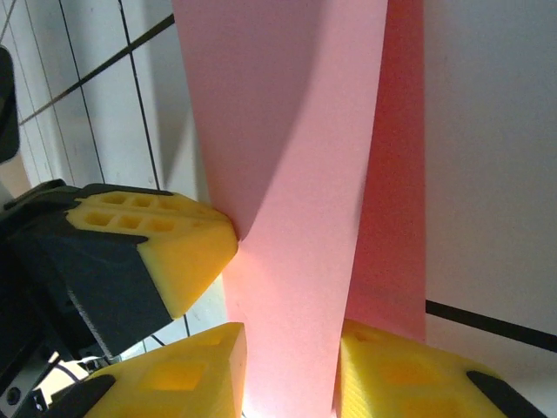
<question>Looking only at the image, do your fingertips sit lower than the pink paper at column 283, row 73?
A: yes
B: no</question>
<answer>A</answer>
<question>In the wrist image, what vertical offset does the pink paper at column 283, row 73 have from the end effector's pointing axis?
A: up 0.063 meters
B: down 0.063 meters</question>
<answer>A</answer>
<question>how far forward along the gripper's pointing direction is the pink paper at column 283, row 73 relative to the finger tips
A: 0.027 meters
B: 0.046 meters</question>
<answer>B</answer>
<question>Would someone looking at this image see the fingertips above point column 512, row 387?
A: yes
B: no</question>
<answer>A</answer>
